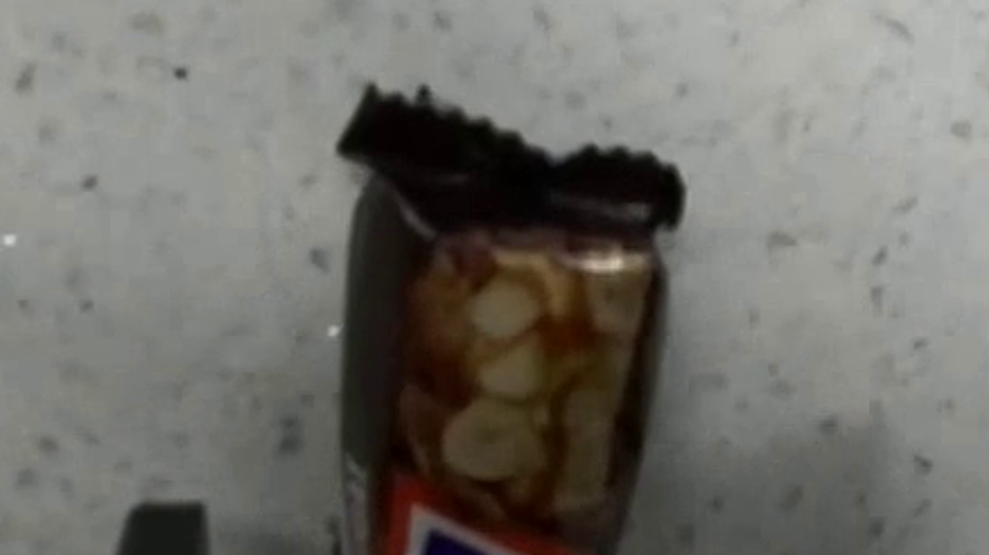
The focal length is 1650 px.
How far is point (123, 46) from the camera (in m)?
0.16
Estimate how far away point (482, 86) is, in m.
0.17
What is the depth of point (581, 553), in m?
0.16
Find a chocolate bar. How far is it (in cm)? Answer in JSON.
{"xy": [502, 235], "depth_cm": 15.3}
